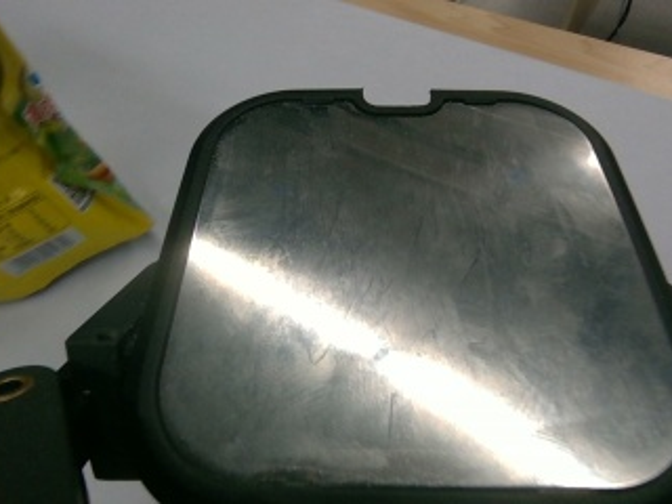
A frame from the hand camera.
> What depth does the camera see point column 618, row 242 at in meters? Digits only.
0.077
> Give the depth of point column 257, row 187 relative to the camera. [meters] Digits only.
0.081
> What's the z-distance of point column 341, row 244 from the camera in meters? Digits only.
0.076
